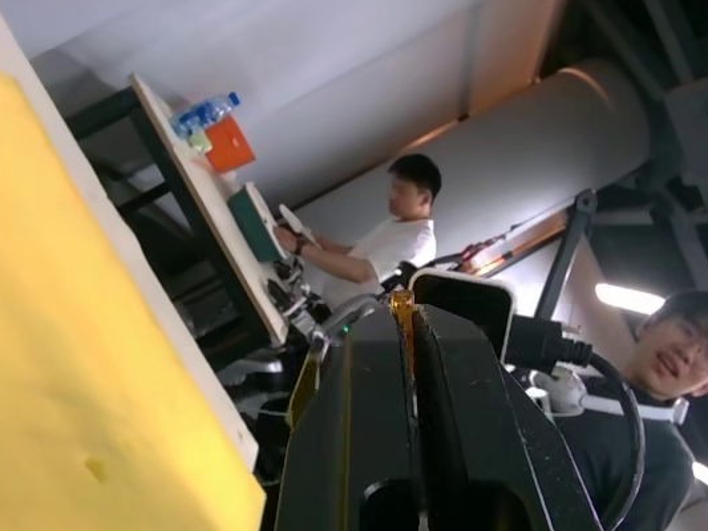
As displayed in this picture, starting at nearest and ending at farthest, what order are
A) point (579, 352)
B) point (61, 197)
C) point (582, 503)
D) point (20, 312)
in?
point (582, 503) → point (579, 352) → point (20, 312) → point (61, 197)

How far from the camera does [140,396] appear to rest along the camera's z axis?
412 millimetres

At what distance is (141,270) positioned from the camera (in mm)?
604

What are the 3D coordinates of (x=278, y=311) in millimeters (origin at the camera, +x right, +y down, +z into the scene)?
(-201, 123, 1377)

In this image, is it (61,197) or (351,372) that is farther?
(61,197)

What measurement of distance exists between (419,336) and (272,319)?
1.20 metres

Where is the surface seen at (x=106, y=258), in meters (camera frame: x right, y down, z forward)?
(-0.244, -0.007, 0.510)

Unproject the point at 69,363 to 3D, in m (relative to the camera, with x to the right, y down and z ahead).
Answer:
(-0.189, 0.065, 0.341)

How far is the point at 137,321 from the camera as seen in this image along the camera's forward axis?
1.623 feet

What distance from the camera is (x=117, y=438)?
346 mm

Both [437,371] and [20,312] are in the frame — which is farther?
[20,312]

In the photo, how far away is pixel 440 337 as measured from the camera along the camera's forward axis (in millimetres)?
79

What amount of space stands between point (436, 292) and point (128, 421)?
0.27 m

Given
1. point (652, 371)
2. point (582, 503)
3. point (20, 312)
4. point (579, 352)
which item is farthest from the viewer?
point (652, 371)

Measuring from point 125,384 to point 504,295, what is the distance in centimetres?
31.3

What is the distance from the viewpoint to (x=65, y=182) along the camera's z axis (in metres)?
0.51

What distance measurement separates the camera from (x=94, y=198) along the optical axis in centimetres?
59.1

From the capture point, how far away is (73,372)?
0.34m

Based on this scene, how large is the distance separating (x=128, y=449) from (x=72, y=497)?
7.7 cm

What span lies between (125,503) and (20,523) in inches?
3.47

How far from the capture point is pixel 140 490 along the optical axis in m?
0.34

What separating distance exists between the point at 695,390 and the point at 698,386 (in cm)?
1.0

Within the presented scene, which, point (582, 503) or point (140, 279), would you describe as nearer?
point (582, 503)
